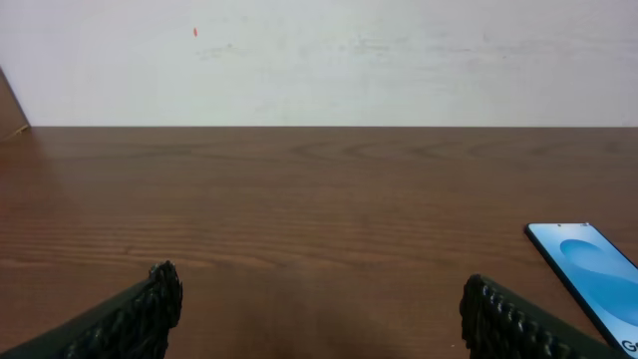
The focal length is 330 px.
Question: How far left or right should I steer the arm to line up with the phone located at (596,272)?
A. left 26 centimeters
B. right 26 centimeters
Answer: B. right 26 centimeters

Question: What's the camera depth reading for the phone located at (596,272)?
A. 7 centimeters
B. 31 centimeters
C. 3 centimeters
D. 15 centimeters
Answer: B. 31 centimeters

